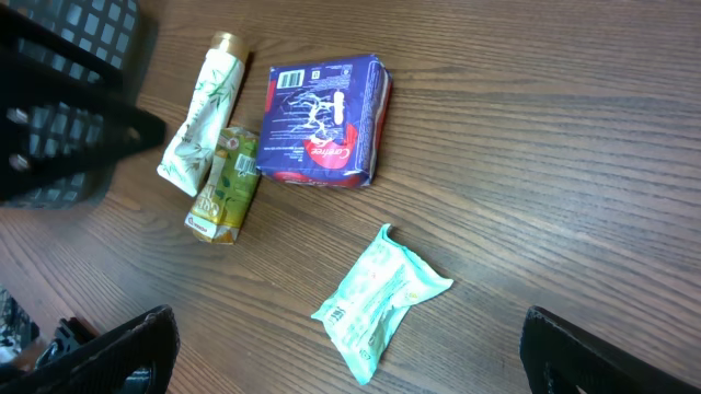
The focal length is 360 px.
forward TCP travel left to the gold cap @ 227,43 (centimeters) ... 40.9
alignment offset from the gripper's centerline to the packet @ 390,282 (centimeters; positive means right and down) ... 3.7, 12.8
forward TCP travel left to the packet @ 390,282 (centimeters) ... 17.9
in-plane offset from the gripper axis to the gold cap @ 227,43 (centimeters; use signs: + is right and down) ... -15.3, -6.1
